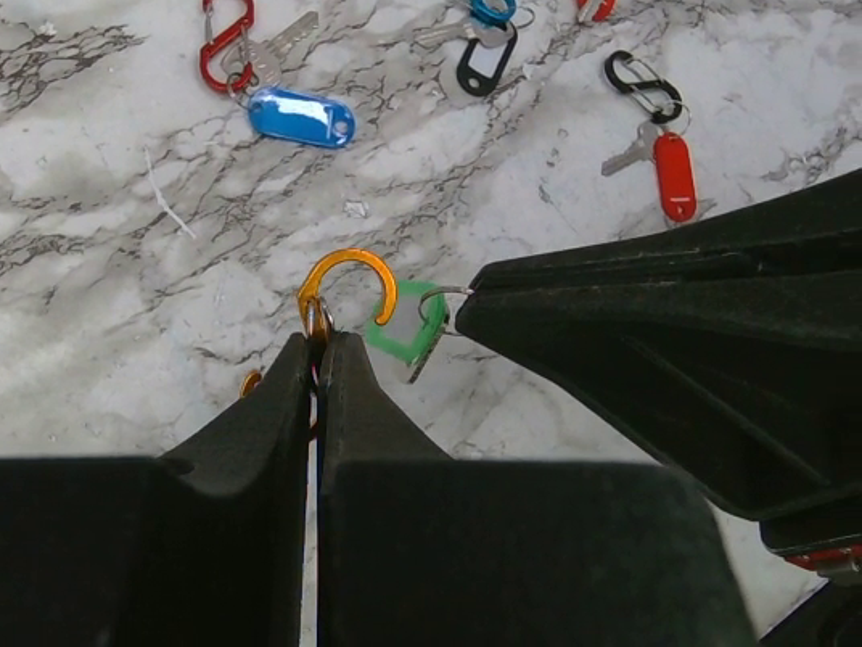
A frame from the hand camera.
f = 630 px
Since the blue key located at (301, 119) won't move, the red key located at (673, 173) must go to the left in the image to meet it.
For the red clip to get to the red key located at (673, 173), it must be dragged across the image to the right.
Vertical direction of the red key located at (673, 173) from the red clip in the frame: down
